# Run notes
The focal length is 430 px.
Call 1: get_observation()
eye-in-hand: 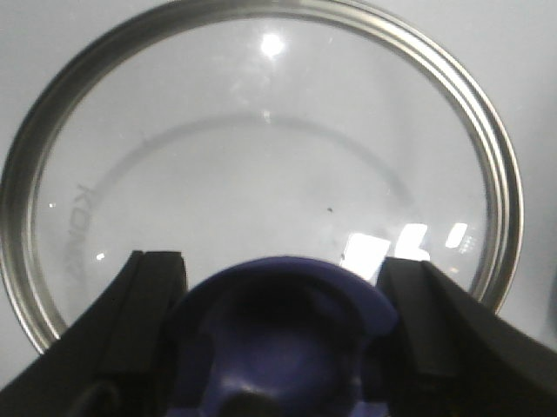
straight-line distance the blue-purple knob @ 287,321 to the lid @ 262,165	10.3 centimeters
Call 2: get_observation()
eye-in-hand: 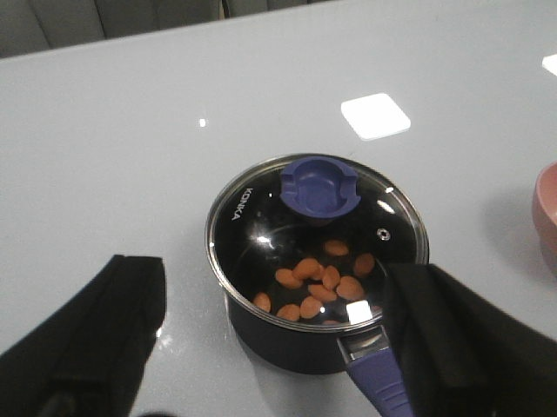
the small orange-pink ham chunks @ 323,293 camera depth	38.5 centimeters
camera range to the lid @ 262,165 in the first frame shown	19.1 centimeters
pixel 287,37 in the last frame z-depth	73.2 centimeters
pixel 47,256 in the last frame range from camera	42.7 centimeters
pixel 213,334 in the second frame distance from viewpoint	37.2 centimeters
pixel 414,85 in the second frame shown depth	63.5 centimeters
